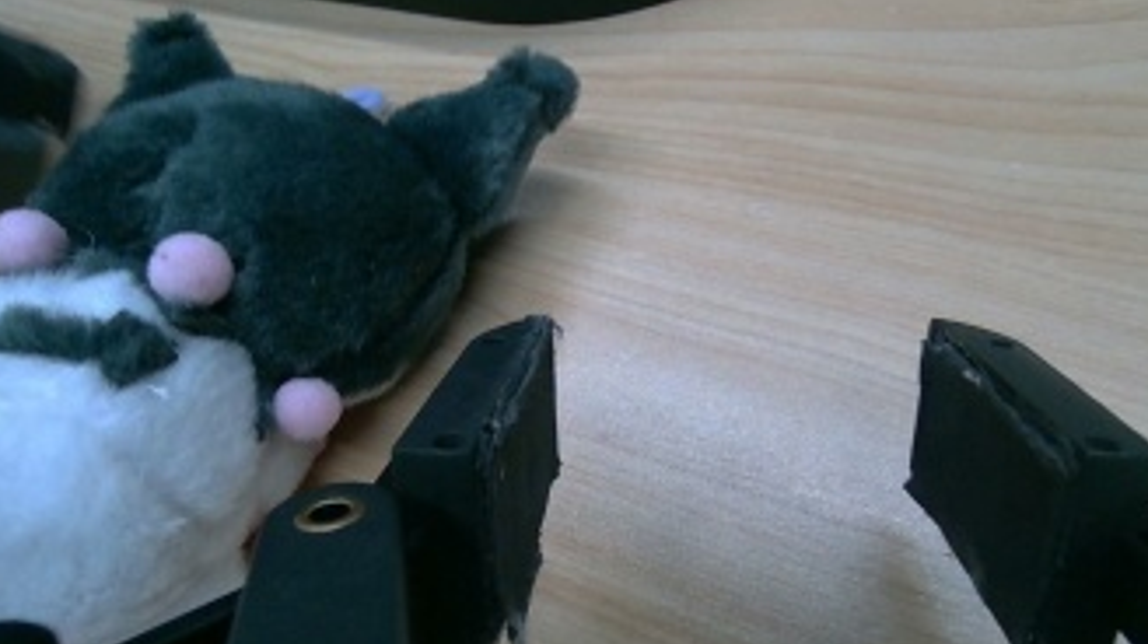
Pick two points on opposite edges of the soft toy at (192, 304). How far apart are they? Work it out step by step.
Real size ≈ 5.6 cm
Edges: (40, 188), (338, 415)
Size in the image = √((338 - 40)² + (415 - 188)²) = 375 px
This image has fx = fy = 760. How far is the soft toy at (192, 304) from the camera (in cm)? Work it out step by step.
Distance from the camera = focal length × real size / size in the image = 760 × 5.6 / 375 = 11.3 cm
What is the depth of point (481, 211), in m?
0.141
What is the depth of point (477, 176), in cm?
14.0
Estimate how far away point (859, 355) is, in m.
0.138
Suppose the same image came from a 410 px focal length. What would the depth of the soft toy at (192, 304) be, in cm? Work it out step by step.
Distance from the camera = focal length × real size / size in the image = 410 × 5.6 / 375 = 6.1 cm
